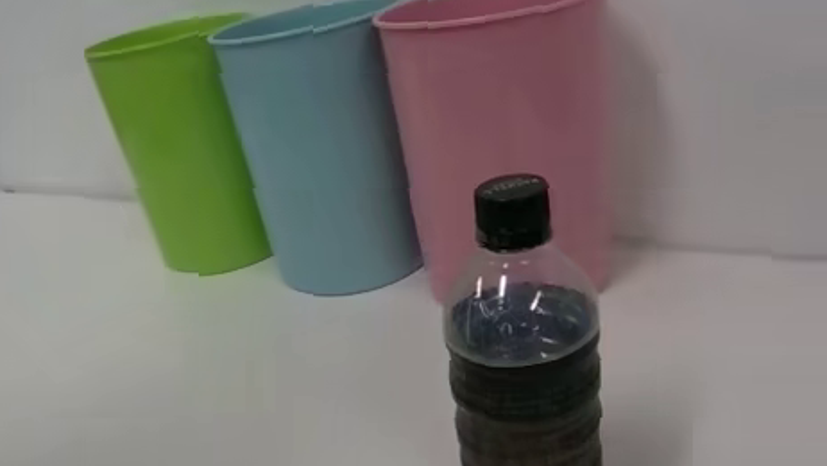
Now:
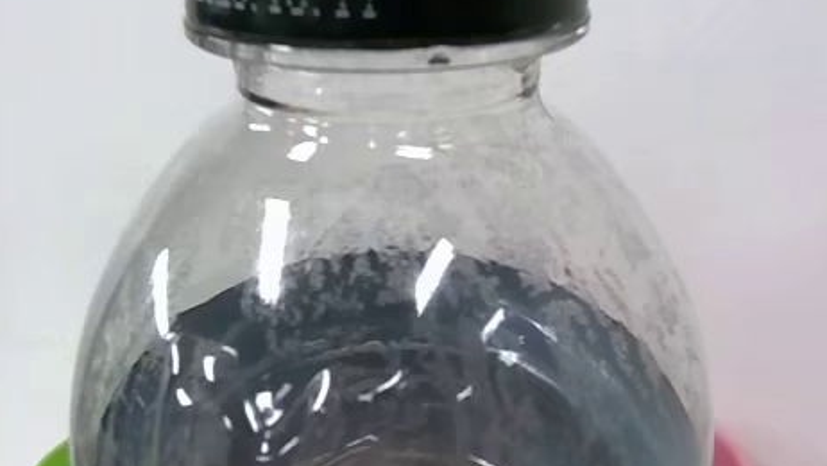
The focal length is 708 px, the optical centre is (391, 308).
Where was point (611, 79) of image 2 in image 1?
out of view
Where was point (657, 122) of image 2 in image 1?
out of view
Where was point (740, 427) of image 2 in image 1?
out of view
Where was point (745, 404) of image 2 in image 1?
out of view
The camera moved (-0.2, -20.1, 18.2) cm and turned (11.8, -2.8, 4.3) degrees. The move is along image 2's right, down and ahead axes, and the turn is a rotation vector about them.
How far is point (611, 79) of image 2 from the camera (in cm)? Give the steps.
Same point in image 1: out of view, so can't triangulate
Depth ≈ 33.6 cm
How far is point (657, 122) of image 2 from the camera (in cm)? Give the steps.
Same point in image 1: out of view, so can't triangulate
Depth ≈ 33.3 cm
